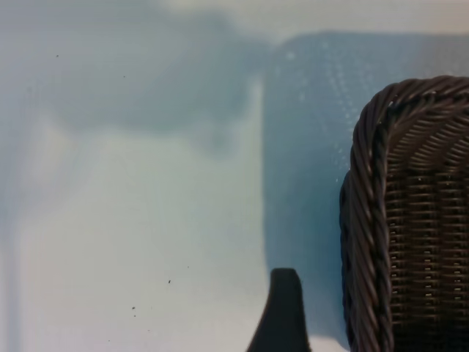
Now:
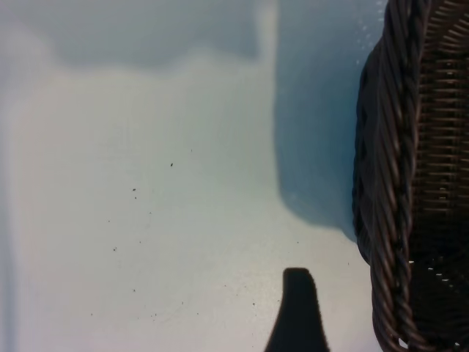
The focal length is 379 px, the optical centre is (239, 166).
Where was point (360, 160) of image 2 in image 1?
[347, 271]
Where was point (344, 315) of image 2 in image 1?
out of view
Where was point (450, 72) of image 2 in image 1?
[421, 187]
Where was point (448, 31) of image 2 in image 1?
[415, 153]
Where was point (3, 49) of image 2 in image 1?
[23, 182]
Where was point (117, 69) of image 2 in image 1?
[123, 194]
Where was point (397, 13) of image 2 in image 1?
[362, 155]
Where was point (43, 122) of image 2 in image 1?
[54, 244]
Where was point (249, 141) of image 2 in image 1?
[243, 254]
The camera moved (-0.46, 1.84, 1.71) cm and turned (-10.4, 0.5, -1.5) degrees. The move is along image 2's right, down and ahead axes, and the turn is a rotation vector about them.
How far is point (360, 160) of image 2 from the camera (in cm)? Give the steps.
Same point in image 1: (347, 271)
Lens distortion: small
With the camera's turn undone = (347, 271) rotated by (10.4, -0.5, 1.5) degrees = (338, 202)
Disparity in y = 202 − 160 = 42 px
Pixels from centre = 202 − 166 = 36 px
Depth = (focal length × move down − pixels from centre × move ahead) ÷ disparity = (379 × 1.84 − 36 × 1.71) ÷ 42 = (697.36 − 61.56) ÷ 42 = 635.8 ÷ 42 = 15.1 cm
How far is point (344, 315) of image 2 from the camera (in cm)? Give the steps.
Same point in image 1: out of view, so can't triangulate
Estimated depth ≈ 18.2 cm
